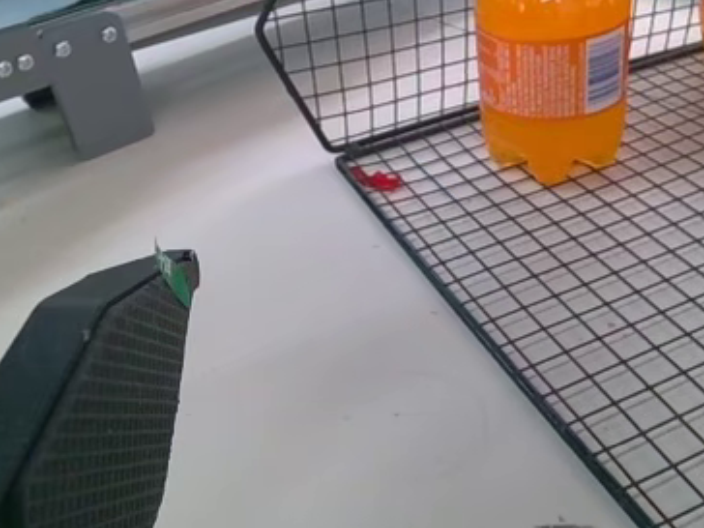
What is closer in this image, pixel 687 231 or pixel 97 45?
pixel 687 231

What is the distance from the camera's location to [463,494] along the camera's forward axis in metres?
0.20

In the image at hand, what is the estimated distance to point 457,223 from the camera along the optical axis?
12.12 inches

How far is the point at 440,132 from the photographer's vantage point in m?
0.37

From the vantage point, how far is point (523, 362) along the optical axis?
24.0 centimetres

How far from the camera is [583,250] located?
28.2cm

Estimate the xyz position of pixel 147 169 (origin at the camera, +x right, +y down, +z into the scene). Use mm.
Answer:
(-101, -48, 386)

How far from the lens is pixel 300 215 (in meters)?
0.33

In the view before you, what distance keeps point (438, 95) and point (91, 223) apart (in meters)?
0.18

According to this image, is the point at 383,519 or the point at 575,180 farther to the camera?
the point at 575,180

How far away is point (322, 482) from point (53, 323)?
0.15 metres

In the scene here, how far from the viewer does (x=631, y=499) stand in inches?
7.63

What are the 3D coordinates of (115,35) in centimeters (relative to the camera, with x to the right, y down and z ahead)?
(-11.9, -11.5, 38.4)

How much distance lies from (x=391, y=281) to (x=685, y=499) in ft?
0.42

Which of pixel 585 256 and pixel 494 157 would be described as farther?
pixel 494 157

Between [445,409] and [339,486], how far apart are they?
0.131ft

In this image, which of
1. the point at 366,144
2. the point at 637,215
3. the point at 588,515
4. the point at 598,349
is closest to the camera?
the point at 588,515

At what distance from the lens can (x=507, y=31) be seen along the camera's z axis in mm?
285

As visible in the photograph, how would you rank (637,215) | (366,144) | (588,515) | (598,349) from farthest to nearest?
(366,144) → (637,215) → (598,349) → (588,515)

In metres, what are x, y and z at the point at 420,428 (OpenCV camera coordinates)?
(0.020, 0.048, 0.226)

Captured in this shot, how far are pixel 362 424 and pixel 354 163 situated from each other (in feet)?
0.52

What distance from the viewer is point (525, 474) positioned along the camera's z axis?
0.21 meters

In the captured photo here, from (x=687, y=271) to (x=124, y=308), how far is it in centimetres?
23.0
